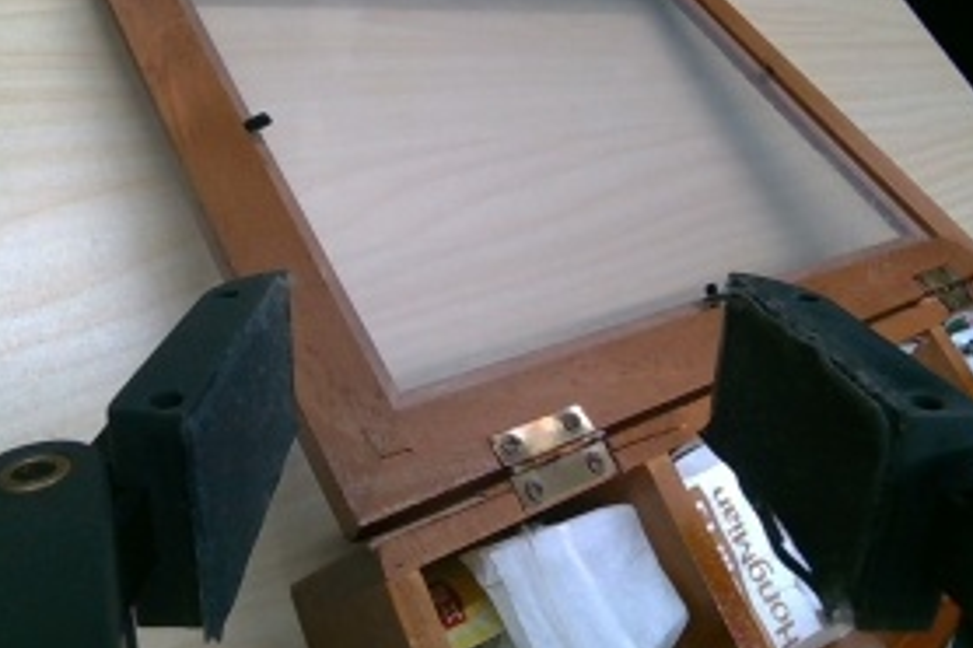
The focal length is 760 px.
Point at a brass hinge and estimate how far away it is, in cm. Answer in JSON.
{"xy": [554, 457], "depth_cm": 14.7}
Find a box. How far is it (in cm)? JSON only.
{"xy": [397, 61], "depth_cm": 24.7}
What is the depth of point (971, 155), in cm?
42.5
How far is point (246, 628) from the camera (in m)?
0.15
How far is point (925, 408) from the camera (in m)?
0.07
